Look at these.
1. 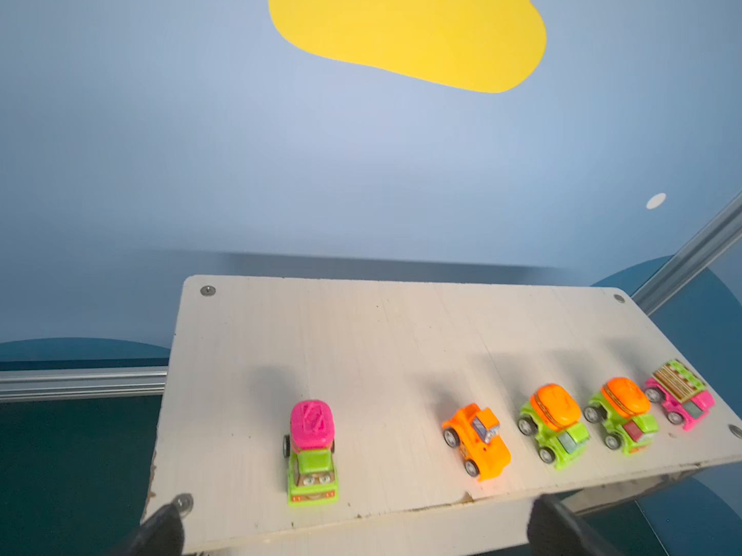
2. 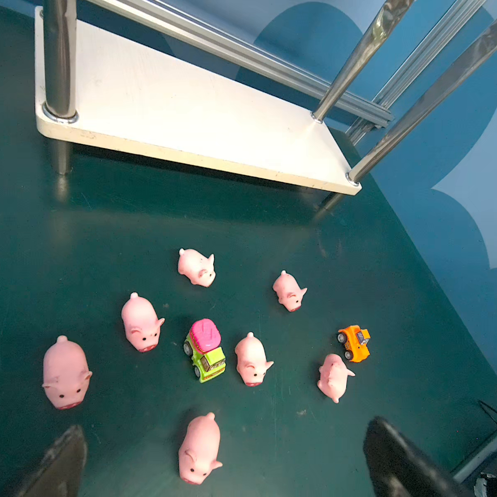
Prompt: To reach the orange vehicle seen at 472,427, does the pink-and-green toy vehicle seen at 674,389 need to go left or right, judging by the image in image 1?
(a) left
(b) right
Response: (a) left

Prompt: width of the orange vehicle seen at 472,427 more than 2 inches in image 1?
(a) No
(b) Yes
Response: (a) No

